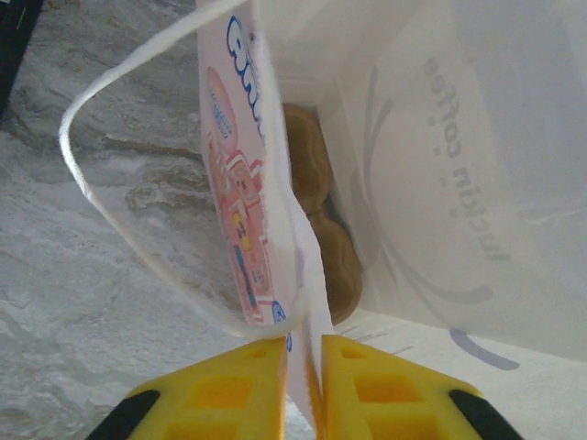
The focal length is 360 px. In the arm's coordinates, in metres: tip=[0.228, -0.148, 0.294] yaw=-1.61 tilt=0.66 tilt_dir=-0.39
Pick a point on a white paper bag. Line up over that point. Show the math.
White paper bag: at (476, 110)
Spot straight below the gripper: (232, 302)
Gap right in the picture ≈ 0.095 m
Gap up in the picture ≈ 0.098 m
Picture right, in the arm's axes = (cos(yaw), sin(yaw)) = (cos(-1.61), sin(-1.61)) = (-0.039, -0.999)
Picture up, in the arm's axes = (-sin(yaw), cos(yaw)) = (0.999, -0.039)
Move = gap right * picture right + gap up * picture up = 0.095 * (-0.039, -0.999) + 0.098 * (0.999, -0.039) = (0.094, -0.099) m
Goal = tip + move = (0.228, -0.148) + (0.094, -0.099) = (0.322, -0.247) m
Length of the move = sqrt(0.094^2 + (-0.099)^2) = 0.137 m
Lined up before the move (within 0.02 m)? 0.137 >= 0.02, so no
